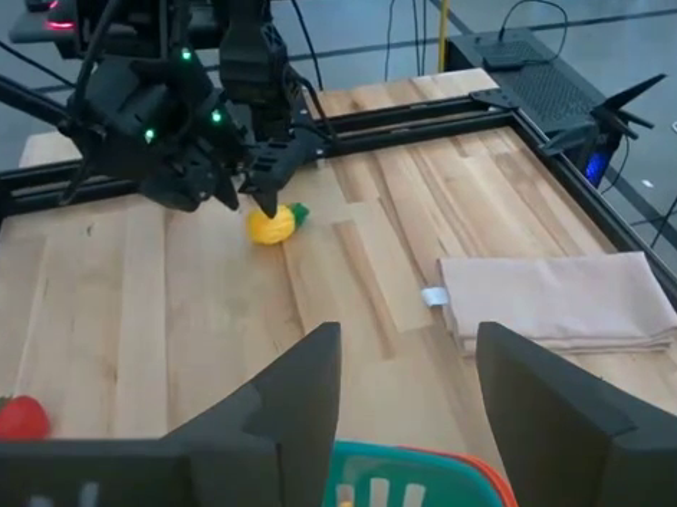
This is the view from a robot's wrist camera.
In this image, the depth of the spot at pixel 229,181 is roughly 52.2 cm.
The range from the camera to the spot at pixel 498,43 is 127.7 cm.
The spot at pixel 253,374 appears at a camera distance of 45.7 cm.
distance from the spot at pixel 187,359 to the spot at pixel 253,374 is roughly 7.0 cm
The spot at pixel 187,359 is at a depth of 47.1 cm.
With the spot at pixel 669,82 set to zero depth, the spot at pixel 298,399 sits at -233.0 cm.
